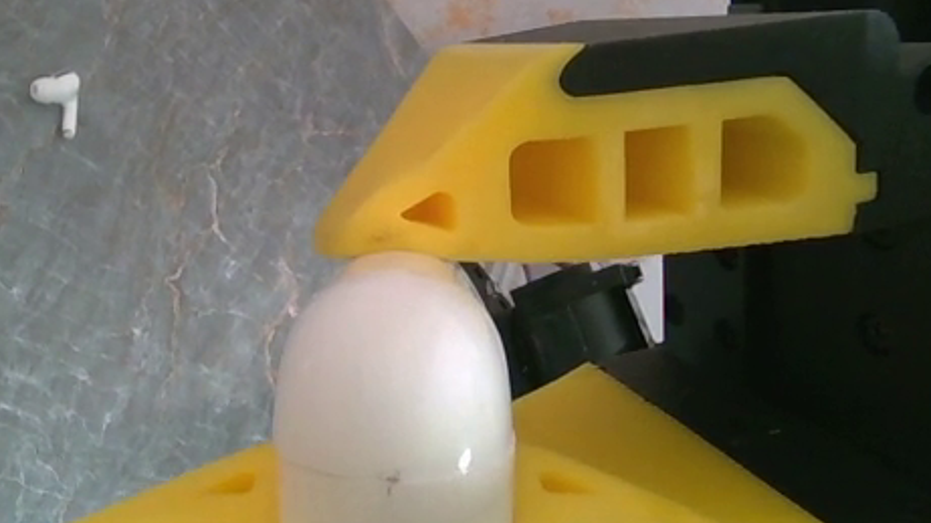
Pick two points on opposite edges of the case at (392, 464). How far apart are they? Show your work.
True size ≈ 1.9 cm
Edges: (279, 464), (511, 464)
Size in the image = 511 − 279 = 232 px
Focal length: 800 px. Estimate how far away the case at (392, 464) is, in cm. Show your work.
Depth = focal length × true size / size in the image = 800 × 1.9 / 232 = 6.6 cm
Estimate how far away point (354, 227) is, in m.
0.097
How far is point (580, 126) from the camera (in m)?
0.091
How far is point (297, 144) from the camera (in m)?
0.518
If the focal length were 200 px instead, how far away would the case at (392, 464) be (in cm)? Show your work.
Depth = focal length × true size / size in the image = 200 × 1.9 / 232 = 1.6 cm
